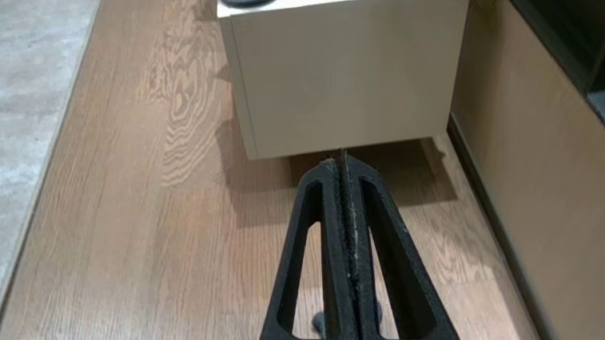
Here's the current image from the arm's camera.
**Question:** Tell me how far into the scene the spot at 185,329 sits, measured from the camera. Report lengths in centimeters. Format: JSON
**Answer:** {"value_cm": 83.1}

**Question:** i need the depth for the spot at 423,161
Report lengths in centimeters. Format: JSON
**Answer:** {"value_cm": 107.3}

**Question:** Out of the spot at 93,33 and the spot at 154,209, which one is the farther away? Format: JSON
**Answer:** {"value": "spot at 93,33"}

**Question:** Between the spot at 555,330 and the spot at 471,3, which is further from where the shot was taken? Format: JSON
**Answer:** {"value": "spot at 471,3"}

